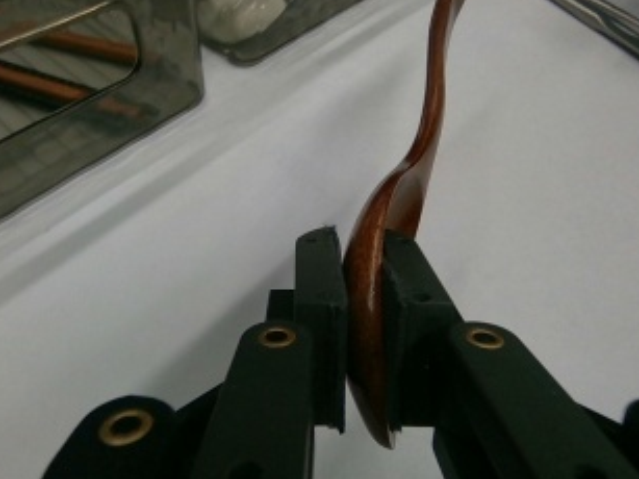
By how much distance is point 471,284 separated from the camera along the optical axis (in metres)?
0.178

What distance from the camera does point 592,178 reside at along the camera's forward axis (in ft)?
0.721

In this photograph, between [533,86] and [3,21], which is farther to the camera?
[533,86]

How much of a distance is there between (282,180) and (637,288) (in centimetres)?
15.4

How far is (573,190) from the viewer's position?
21.4 cm

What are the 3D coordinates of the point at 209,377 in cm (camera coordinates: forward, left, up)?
(14.6, 3.6, -4.5)

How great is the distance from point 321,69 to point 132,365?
0.178 meters

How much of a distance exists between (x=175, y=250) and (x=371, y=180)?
9.0 cm

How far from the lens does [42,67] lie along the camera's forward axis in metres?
0.218

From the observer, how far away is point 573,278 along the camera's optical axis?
0.185 m

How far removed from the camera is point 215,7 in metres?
0.220

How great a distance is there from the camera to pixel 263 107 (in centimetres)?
22.3

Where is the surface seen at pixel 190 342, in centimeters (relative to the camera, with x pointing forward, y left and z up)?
(15.2, 4.4, -3.5)

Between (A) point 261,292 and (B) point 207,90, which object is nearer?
(A) point 261,292

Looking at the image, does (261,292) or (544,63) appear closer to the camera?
(261,292)

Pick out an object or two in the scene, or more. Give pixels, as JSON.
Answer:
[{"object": "brown wooden spoon", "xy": [413, 163]}]

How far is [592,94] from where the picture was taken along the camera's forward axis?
0.851 ft

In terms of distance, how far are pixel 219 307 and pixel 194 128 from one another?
94 millimetres
